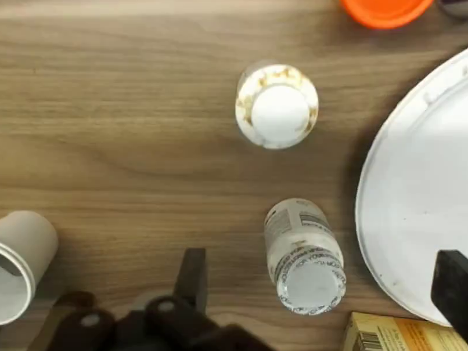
> Rotate this image 180 degrees: would the orange lid then appear lower than the small white bottle at pixel [305, 254]?
Yes.
> If I tell someone standing where the camera is to look left of the orange lid to find the small white bottle at pixel [305, 254], is that correct advice?
Yes.
> After swapping the orange lid with the small white bottle at pixel [305, 254], is the small white bottle at pixel [305, 254] on the left or right side of the orange lid, as seen by the camera?
Right.
> Would a line sliding down from the top of the photo reach the orange lid before the small white bottle at pixel [305, 254]?
Yes.
